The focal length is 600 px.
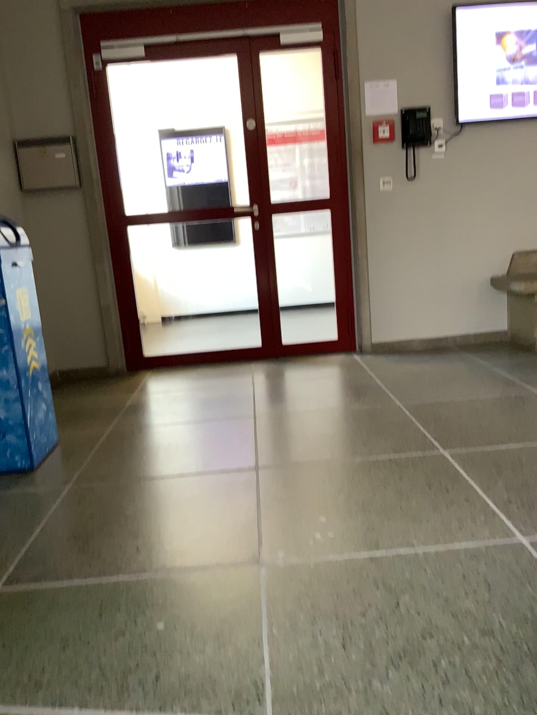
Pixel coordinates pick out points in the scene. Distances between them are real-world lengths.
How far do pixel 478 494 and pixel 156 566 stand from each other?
3.38 ft

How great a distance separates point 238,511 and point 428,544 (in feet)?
2.01

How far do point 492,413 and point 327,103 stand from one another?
2.38 metres

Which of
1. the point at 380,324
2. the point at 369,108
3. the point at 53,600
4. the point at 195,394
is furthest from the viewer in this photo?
the point at 380,324

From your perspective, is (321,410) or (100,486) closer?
(100,486)

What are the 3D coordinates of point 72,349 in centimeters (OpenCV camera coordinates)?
(-138, 0, 425)

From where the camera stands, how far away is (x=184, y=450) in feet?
8.37

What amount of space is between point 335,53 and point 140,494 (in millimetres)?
3126

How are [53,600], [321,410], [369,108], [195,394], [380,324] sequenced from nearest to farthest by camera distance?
[53,600] → [321,410] → [195,394] → [369,108] → [380,324]

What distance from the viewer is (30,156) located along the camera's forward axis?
12.7ft

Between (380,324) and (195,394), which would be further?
(380,324)

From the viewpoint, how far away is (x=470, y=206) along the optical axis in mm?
4125

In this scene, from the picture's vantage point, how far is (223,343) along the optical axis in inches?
173

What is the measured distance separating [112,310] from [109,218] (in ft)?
2.08

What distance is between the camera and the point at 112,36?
3889 mm

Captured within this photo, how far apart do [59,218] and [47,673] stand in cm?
335

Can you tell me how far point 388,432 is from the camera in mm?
2572

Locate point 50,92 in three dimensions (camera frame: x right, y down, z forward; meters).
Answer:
(-1.42, -1.69, 3.92)

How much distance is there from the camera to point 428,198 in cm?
411

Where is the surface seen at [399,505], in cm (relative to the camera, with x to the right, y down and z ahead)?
(42, 49, 190)

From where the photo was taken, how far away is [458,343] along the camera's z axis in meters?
4.07

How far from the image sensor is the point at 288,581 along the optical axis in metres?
1.54

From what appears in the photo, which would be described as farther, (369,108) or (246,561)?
(369,108)
